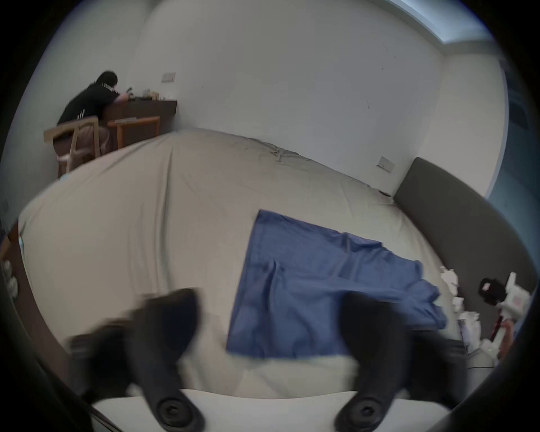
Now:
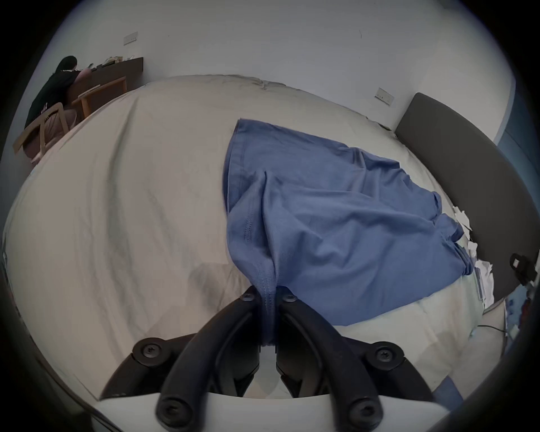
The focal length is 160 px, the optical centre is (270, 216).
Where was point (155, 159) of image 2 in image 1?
[198, 235]
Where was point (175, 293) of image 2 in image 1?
[216, 329]
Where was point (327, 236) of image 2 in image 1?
[308, 308]
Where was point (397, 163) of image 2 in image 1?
[380, 243]
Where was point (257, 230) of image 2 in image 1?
[265, 299]
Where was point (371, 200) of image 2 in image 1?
[346, 281]
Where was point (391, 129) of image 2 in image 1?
[391, 195]
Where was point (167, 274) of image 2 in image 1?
[211, 317]
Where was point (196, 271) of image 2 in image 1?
[229, 318]
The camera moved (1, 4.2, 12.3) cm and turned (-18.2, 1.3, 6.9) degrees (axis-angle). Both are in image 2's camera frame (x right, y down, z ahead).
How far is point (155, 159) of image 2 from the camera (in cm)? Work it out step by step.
In image 1: (198, 235)
Lens distortion: too large to triangulate
Depth ≈ 18.7 cm
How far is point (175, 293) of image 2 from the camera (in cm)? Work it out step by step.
In image 1: (216, 329)
Lens distortion: too large to triangulate
Depth ≈ 10.7 cm
